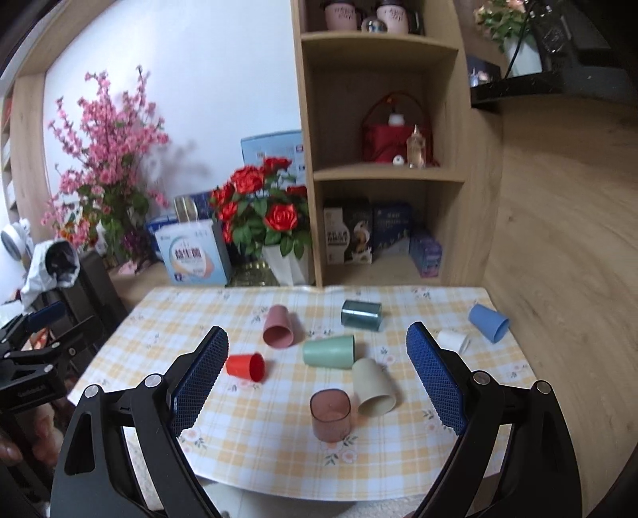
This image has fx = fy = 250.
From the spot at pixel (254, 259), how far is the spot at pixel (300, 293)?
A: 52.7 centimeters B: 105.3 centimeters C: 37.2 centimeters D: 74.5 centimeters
C
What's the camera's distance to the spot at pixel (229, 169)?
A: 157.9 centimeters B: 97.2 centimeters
B
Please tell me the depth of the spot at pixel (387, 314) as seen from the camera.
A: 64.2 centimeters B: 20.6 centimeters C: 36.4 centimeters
A
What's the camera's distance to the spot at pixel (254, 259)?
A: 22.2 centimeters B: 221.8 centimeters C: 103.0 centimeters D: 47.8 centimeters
C
